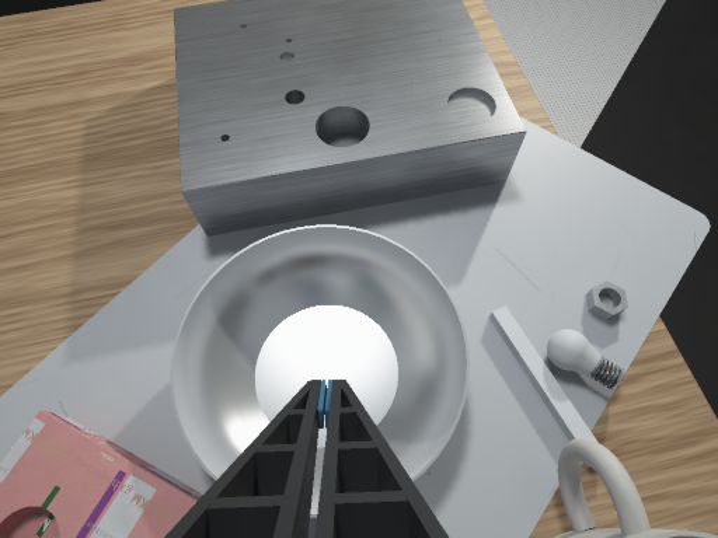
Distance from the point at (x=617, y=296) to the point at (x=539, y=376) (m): 0.074 metres
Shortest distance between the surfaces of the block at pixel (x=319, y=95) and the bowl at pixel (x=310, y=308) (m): 0.034 metres
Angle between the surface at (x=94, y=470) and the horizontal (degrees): 0 degrees
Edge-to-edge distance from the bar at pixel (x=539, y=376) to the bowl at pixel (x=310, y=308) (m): 0.037 metres
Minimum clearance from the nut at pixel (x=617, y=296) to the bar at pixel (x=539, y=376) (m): 0.047 metres
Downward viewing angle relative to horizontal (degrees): 63 degrees
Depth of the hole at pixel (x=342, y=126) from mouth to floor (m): 0.023 metres
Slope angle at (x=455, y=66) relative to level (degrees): 0 degrees
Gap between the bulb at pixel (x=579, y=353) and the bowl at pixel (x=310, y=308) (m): 0.056 metres
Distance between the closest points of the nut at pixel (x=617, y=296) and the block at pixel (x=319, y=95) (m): 0.095 metres
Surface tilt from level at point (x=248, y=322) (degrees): 34 degrees
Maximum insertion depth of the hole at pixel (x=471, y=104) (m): 0.004 metres
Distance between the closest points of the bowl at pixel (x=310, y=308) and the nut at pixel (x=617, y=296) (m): 0.092 metres
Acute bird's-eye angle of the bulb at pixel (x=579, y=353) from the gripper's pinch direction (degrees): 38 degrees
